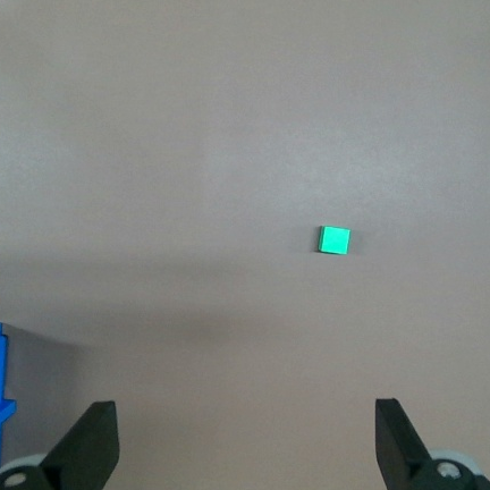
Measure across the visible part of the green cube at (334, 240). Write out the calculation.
True size ≈ 4.1 cm
Opposite edges: (319, 238), (348, 242)
Size in pixels = √((348 − 319)² + (242 − 238)²) = 29 px
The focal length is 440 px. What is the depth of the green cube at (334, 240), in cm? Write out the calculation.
Distance from the camera = focal length × true size / size in pixels = 440 × 4.1 / 29 = 62.2 cm
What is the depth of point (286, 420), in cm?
66.8
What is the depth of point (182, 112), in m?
0.62
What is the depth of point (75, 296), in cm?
64.6
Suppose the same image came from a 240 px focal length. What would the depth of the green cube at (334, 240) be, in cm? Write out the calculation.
Distance from the camera = focal length × true size / size in pixels = 240 × 4.1 / 29 = 33.9 cm
